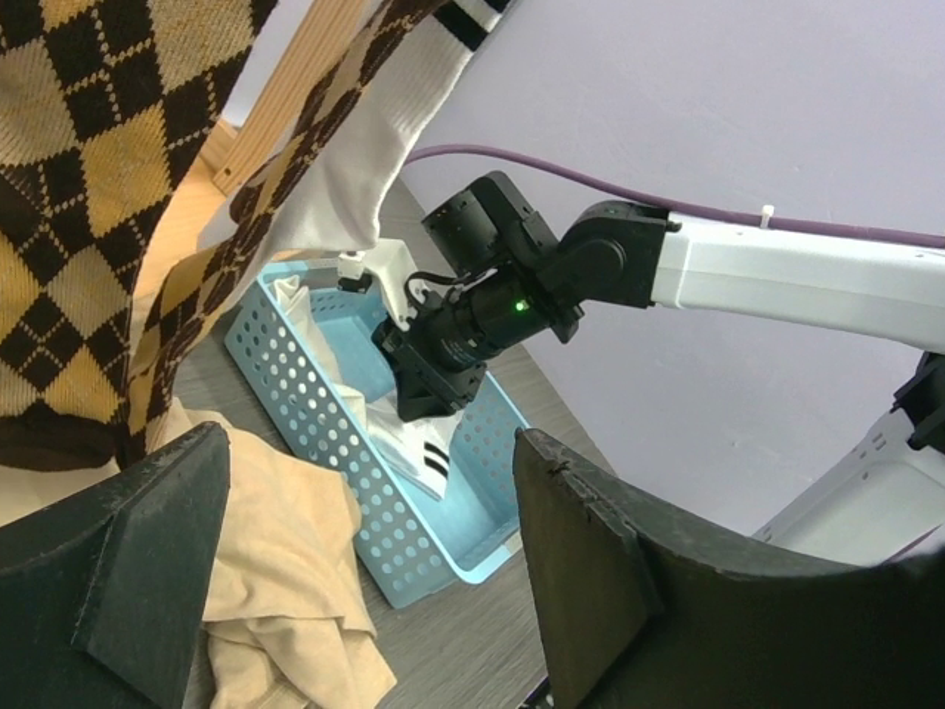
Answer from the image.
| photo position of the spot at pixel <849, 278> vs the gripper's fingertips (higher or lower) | higher |
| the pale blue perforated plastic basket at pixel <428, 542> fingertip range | 318 millimetres |
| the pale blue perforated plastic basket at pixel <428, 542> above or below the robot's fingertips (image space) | below |
